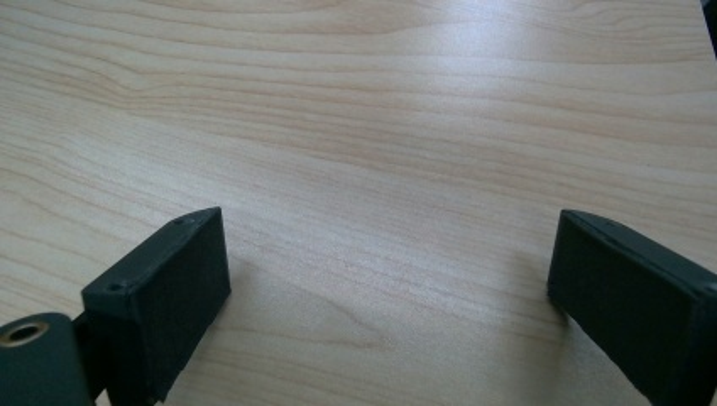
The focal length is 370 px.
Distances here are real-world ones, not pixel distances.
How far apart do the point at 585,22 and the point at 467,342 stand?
0.471 feet

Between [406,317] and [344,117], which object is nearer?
[406,317]

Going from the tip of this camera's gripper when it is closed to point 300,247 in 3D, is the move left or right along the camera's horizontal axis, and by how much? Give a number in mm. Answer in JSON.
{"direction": "left", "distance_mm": 25}

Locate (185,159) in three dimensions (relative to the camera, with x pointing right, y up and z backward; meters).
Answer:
(-0.055, 0.014, -0.118)

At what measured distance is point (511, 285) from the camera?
3.95 inches

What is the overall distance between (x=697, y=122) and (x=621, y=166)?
0.125ft

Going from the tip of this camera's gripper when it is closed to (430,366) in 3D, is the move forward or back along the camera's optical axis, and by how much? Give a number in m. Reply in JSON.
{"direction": "back", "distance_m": 0.022}

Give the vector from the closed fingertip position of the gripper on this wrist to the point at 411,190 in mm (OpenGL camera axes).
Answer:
(8, 10, -2)

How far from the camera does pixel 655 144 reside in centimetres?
12.4

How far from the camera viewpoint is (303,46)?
5.66 inches

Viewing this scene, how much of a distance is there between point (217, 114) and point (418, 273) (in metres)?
0.086

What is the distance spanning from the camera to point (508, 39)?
14.8 cm

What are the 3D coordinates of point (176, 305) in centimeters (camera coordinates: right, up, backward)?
(-3.2, -1.8, -6.6)

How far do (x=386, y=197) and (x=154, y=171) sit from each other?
0.073m

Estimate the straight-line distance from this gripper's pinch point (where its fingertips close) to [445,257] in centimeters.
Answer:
2.0

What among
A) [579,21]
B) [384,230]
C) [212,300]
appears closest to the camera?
[212,300]

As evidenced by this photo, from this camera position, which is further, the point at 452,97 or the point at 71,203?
the point at 452,97

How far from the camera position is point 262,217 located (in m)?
0.109

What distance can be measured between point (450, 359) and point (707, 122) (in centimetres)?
12.6

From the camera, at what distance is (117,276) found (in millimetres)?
59

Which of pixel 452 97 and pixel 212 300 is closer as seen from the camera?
pixel 212 300

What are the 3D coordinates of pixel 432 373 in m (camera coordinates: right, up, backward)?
(0.018, -0.042, -0.090)

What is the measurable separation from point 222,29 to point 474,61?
10.1 centimetres

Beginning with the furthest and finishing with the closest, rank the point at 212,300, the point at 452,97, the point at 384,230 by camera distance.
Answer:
1. the point at 452,97
2. the point at 384,230
3. the point at 212,300

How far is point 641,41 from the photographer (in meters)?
0.148

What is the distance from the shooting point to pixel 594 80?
0.451ft

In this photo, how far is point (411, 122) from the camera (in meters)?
0.127
